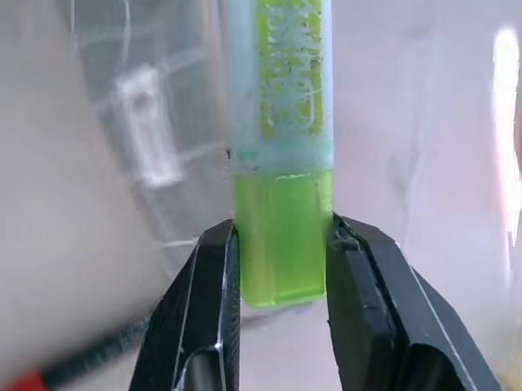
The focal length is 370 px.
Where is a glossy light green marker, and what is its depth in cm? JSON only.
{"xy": [278, 12], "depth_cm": 8.3}
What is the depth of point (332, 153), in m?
0.094
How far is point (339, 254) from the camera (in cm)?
7.9
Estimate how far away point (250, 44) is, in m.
0.085
